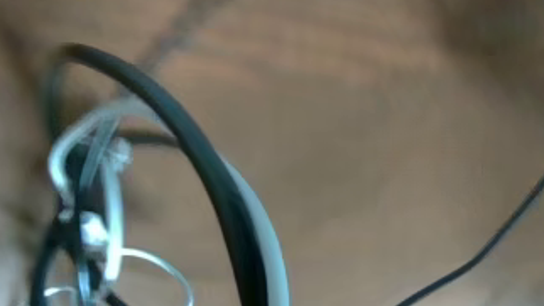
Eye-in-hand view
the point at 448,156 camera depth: 43 cm
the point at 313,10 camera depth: 36 cm
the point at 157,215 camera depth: 29 cm
